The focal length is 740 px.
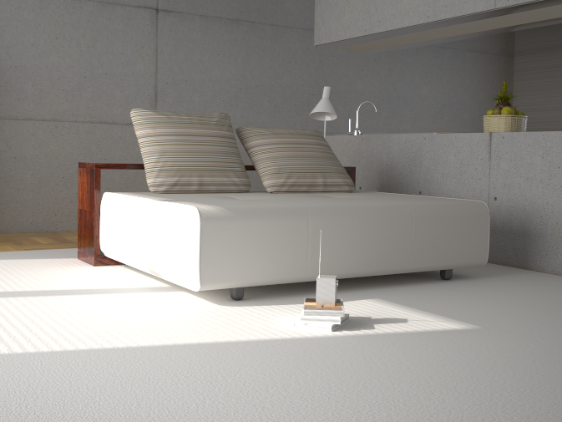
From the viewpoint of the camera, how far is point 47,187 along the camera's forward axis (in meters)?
7.31

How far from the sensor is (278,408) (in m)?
2.35

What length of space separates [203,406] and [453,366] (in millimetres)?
1033

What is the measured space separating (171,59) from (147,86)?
0.41 meters

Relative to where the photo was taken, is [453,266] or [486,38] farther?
[486,38]

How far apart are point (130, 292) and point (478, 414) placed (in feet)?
7.91

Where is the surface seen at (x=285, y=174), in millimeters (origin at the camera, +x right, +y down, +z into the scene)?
(32, -273, 5450)

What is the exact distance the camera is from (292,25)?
28.3 ft

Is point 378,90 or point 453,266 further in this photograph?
point 378,90

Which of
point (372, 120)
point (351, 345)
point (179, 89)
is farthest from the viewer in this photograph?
point (372, 120)

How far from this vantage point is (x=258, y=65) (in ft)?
27.7

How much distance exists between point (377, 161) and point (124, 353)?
4346 mm

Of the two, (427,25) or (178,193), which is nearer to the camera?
(178,193)

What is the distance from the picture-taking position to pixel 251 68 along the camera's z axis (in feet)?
27.5

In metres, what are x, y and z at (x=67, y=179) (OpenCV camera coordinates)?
(-2.13, -0.32, 7.41)

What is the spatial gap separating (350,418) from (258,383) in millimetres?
443

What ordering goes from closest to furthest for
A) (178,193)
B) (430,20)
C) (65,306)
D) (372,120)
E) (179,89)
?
1. (65,306)
2. (178,193)
3. (430,20)
4. (179,89)
5. (372,120)

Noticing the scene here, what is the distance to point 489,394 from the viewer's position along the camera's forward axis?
2.52 metres

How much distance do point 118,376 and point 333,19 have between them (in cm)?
553

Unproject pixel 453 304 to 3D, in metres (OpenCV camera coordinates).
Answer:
(0.95, 0.51, 4.05)

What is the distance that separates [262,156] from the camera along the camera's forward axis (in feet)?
18.2

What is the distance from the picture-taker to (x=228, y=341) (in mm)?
3169

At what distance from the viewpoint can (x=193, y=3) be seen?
7.96 m
